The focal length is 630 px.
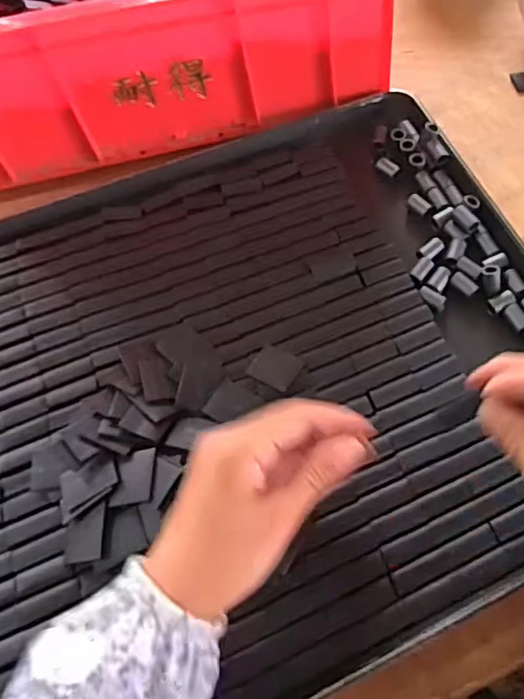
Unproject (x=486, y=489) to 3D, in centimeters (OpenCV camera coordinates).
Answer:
(14.0, 8.3, 37.4)

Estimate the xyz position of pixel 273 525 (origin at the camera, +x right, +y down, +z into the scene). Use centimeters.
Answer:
(1.1, 8.5, 33.0)

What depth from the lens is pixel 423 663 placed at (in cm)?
37.9

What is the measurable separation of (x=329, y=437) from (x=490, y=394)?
0.300 feet

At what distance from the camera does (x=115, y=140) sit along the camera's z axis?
1.771 ft

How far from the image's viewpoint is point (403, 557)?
14.82 inches

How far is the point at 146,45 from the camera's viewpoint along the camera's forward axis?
47.5 centimetres

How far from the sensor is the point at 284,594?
0.38 m

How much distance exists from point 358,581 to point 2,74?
0.42m

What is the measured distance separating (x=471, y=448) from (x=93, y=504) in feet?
0.76

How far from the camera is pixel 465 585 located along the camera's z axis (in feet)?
1.18

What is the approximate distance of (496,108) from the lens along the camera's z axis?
532 mm

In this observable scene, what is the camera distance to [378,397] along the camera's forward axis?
41.7cm

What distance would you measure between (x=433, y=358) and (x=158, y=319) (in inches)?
7.81

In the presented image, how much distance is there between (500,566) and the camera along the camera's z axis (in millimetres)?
359

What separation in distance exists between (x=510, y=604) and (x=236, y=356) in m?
0.24

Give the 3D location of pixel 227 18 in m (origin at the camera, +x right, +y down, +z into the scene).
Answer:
(-0.023, -0.250, 0.456)
